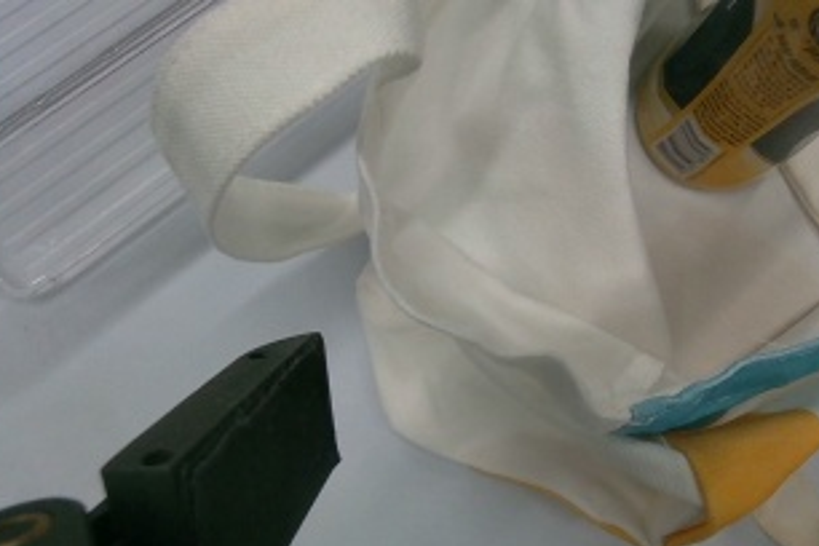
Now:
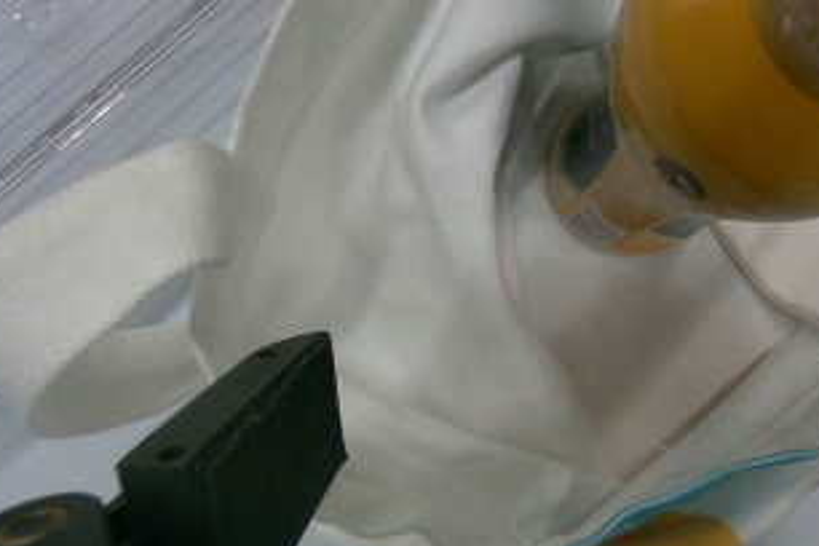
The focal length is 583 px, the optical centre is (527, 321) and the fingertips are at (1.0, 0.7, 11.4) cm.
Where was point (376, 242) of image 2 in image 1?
[498, 125]
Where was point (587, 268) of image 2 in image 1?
[666, 198]
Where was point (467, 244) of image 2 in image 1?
[601, 115]
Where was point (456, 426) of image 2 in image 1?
[559, 309]
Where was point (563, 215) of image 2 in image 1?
[650, 143]
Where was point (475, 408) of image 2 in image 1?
[579, 293]
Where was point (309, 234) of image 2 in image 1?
[426, 125]
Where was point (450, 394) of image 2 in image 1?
[557, 278]
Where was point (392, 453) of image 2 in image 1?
[500, 326]
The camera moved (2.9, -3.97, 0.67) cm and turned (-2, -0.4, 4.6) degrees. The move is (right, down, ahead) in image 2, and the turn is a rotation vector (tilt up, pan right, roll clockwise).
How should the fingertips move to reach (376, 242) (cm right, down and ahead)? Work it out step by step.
Match in image 1: (498, 125)
Lens distortion: small
Without the rotation = (498, 125) rotated by (2, 0.4, -4.6) degrees = (485, 105)
Shift in y = 105 − 242 = -137 px
Pixels from centre = 105 − 321 = -216 px
Depth = (focal length × move down − pixels from centre × move ahead) ÷ shift = (583 × (-3.97) − (-216) × 0.67) ÷ (-137) = (-2314.51 − (-144.72)) ÷ (-137) = -2169.79 ÷ (-137) = 15.8 cm
Right of the camera = (x − centre x) × depth ÷ focal length = (376 − 527) × 15.8 ÷ 583 = -4.1 cm
Down from the camera = (y − centre y) × depth ÷ focal length = (242 − 321) × 15.8 ÷ 583 = -2.1 cm
Offset = (right, down, depth) − fingertips = (-4.1, -2.1, 15.8) − (1.0, 0.7, 11.4) = (-5.1, -2.8, 4.4) cm
Between the fingers? no
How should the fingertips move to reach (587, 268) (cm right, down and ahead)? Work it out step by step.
Match in image 1: (666, 198)
Lens distortion: small
Without the rotation = (666, 198) rotated by (2, 0.4, -4.6) degrees = (660, 165)
Shift in y = 165 − 268 = -103 px
Pixels from centre = 165 − 321 = -156 px
Depth = (focal length × move down − pixels from centre × move ahead) ÷ shift = (583 × (-3.97) − (-156) × 0.67) ÷ (-103) = (-2314.51 − (-104.52)) ÷ (-103) = -2209.99 ÷ (-103) = 21.5 cm
Right of the camera = (x − centre x) × depth ÷ focal length = (587 − 527) × 21.5 ÷ 583 = 2.2 cm
Down from the camera = (y − centre y) × depth ÷ focal length = (268 − 321) × 21.5 ÷ 583 = -2.0 cm
Offset = (right, down, depth) − fingertips = (2.2, -2.0, 21.5) − (1.0, 0.7, 11.4) = (1.2, -2.7, 10.1) cm
Between the fingers? no
